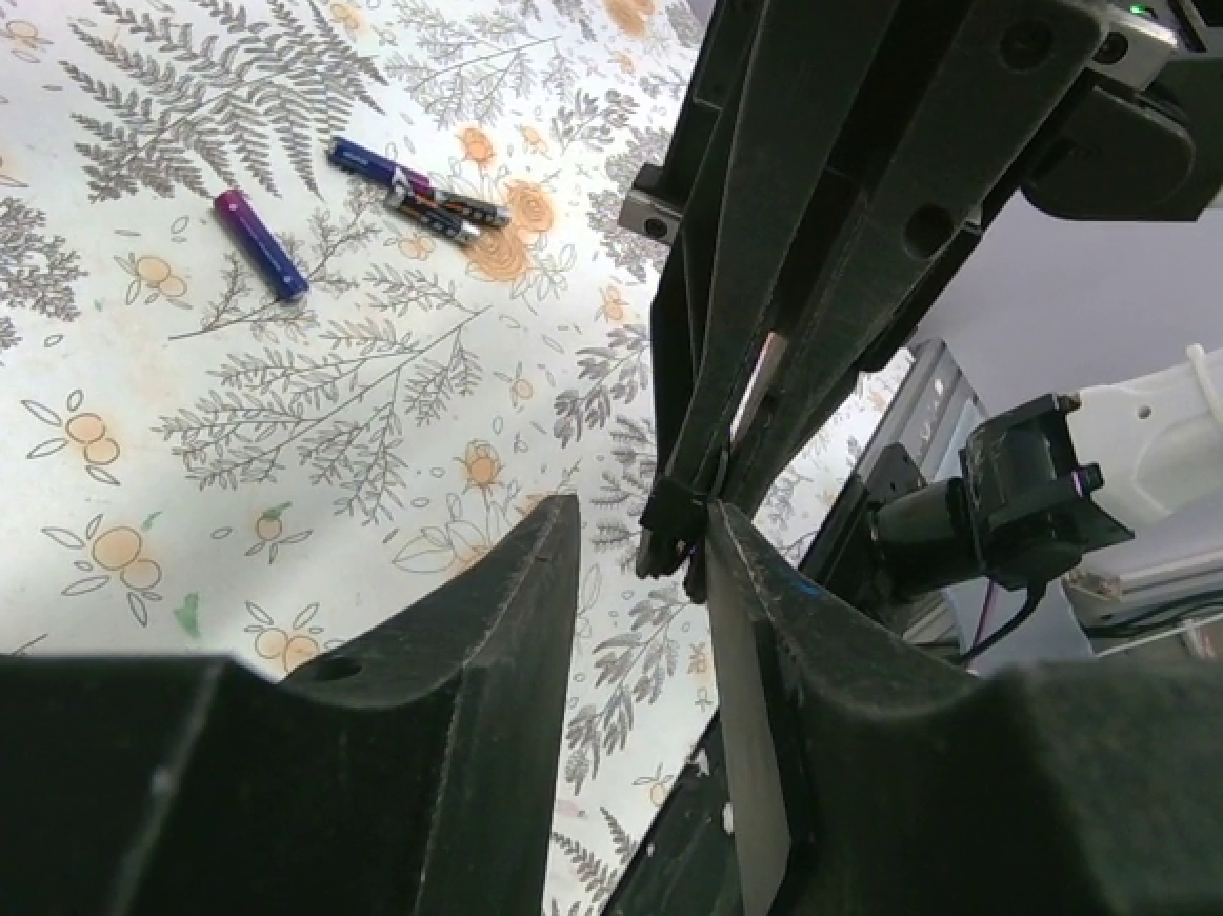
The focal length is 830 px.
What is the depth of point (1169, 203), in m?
0.176
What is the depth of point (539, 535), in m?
0.120
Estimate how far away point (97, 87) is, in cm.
28.0
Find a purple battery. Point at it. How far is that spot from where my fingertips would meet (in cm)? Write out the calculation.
Where the fingertips would meet: pixel (641, 518), depth ≈ 14.9 cm
Purple battery: pixel (232, 209), depth ≈ 28.8 cm
Forward = object depth - fingertip depth = 28.8 - 14.9 = 13.9 cm
Right of the fingertips ≈ -14.5 cm
Down from the fingertips ≈ -9.1 cm
Total distance = sqrt(forward^2 + right^2 + down^2) = sqrt(13.9^2 + (-14.5)^2 + (-9.1)^2) = 22.1 cm
